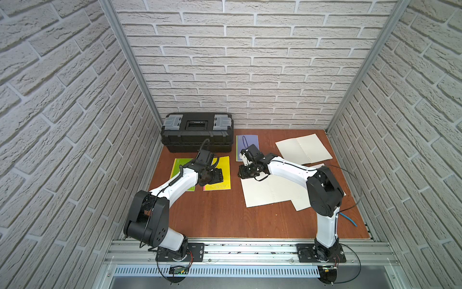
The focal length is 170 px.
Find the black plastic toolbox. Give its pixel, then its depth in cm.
(183, 132), 97.1 cm
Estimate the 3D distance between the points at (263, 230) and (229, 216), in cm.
17.4
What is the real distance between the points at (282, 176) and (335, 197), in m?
0.18
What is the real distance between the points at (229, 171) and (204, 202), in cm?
22.2
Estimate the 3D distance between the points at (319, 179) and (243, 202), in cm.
45.2
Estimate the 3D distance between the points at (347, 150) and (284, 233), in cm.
64.3
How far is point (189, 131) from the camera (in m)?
0.97
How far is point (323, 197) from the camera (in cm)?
50.7
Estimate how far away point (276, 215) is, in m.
0.87
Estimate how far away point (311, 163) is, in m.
1.05
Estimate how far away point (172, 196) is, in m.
0.50
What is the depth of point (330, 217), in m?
0.53
